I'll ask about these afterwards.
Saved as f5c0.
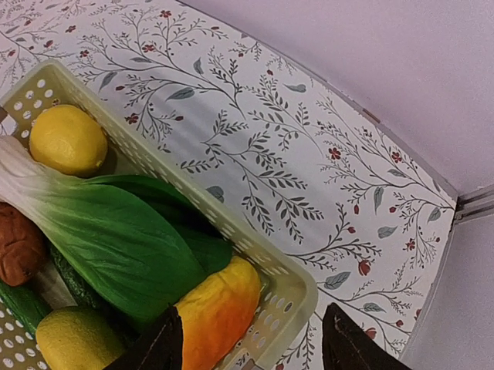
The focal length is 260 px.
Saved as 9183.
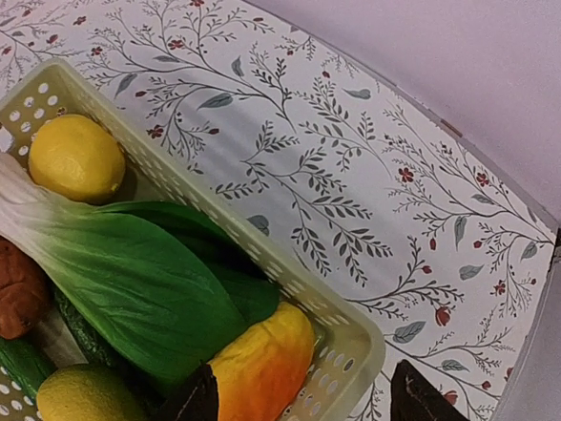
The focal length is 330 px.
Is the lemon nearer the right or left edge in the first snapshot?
left
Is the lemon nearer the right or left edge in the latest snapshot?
left
